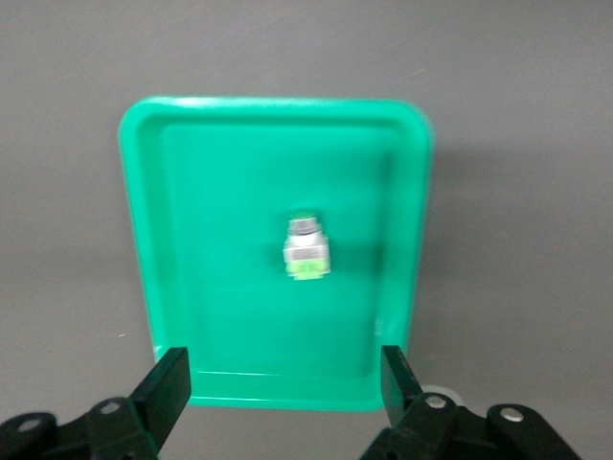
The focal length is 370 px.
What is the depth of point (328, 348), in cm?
41.9
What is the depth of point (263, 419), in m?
0.47
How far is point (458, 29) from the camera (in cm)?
30.0
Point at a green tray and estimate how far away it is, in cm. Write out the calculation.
Pixel: (222, 168)
Edges: (137, 250), (418, 256)
Size in pixels = √((418 − 137)² + (256 − 250)²) = 281 px
True size ≈ 26.4 cm
Depth = focal length × true size ÷ size in pixels = 370 × 26.4 ÷ 281 = 34.8 cm
